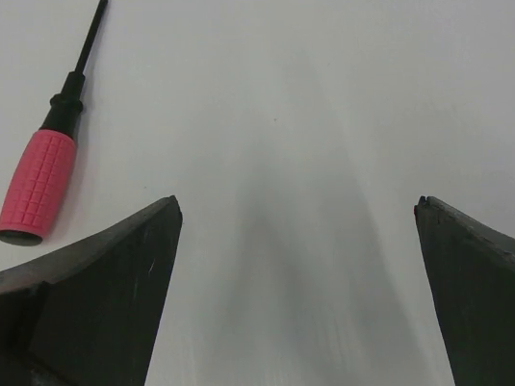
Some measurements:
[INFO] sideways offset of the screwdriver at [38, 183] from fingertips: Left 12.0 centimetres.
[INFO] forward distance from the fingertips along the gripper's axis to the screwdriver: 3.0 centimetres.
